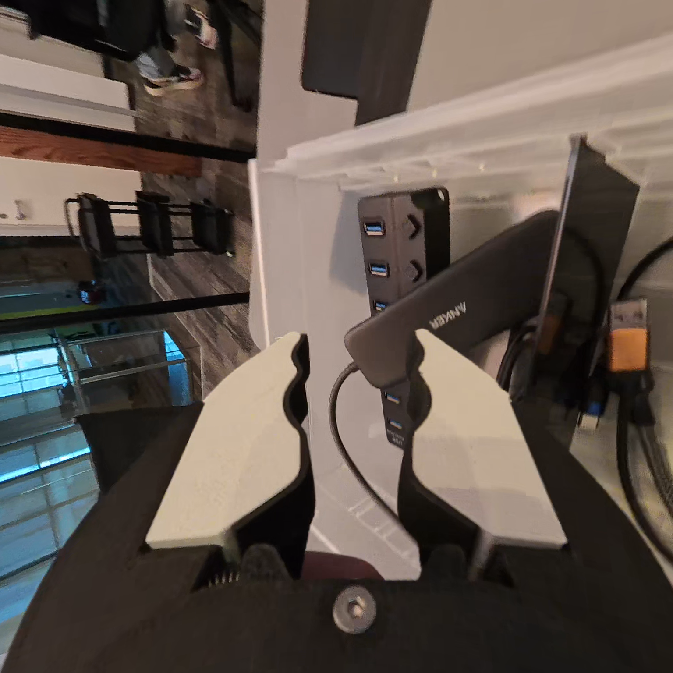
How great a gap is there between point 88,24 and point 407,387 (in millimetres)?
1979

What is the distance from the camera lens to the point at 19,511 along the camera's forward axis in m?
4.527

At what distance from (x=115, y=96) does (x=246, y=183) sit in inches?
79.09

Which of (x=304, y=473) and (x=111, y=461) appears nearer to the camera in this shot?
(x=304, y=473)

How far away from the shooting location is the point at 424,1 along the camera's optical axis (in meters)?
0.210

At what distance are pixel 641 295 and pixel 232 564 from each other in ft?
0.604

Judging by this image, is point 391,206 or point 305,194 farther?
point 305,194

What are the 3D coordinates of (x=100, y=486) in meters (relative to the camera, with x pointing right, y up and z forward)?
(-0.564, -0.367, 0.862)

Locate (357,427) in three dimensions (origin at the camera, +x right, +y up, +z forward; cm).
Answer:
(1.7, -7.1, 26.7)

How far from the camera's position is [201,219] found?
7.466 feet

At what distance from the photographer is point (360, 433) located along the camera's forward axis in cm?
26.9

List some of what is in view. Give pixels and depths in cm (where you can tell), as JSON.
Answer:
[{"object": "black multi-port hub", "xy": [392, 263], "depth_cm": 19.3}, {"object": "clear plastic bin", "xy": [529, 104]}, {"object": "thin black cord", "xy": [336, 437]}, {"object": "slim dark hub", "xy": [451, 308], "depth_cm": 17.1}, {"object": "dark flat panel", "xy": [583, 254], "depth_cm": 12.1}]

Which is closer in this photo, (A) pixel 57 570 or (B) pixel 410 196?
(A) pixel 57 570

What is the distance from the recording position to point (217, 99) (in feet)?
6.814

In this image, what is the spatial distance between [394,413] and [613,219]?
0.528ft

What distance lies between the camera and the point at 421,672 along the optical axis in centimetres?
3.9

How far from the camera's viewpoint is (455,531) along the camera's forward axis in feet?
0.198

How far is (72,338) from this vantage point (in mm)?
4213
